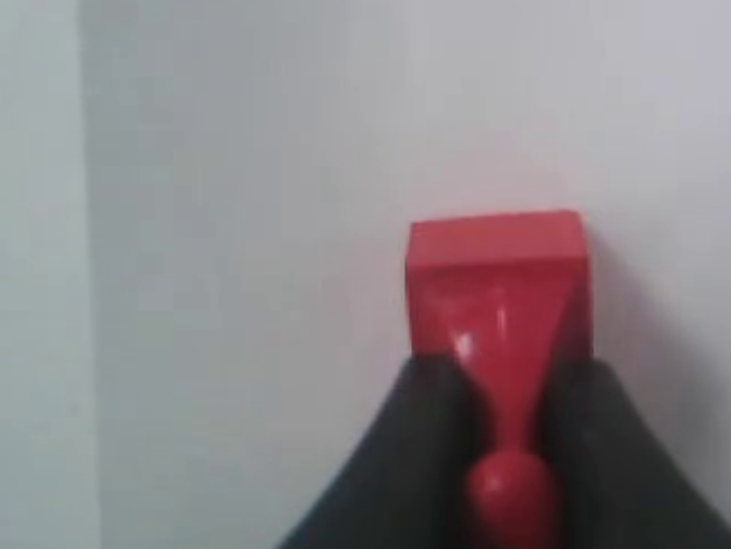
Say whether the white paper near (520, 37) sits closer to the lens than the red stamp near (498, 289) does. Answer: No.
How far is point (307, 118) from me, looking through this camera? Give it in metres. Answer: 0.167
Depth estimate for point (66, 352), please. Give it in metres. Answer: 0.183
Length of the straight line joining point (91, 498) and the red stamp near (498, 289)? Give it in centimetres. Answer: 10.0
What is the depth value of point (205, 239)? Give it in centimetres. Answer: 17.3
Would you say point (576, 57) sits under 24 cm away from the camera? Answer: Yes.
